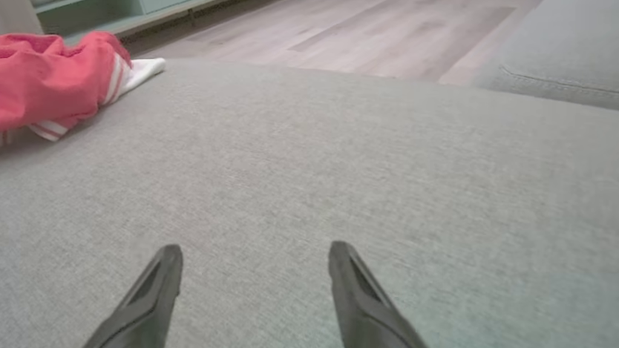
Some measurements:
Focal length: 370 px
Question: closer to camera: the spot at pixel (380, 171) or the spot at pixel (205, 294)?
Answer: the spot at pixel (205, 294)

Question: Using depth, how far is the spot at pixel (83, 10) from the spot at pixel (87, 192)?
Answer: ~2041 mm

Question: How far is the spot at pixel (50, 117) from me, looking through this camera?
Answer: ~272 mm

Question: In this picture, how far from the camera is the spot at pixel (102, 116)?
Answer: ~322 mm

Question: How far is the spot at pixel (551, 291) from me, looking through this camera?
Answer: ~136 mm

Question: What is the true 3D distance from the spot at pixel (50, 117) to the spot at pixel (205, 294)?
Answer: ~230 mm

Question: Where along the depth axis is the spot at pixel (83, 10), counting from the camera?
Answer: ~1790 mm

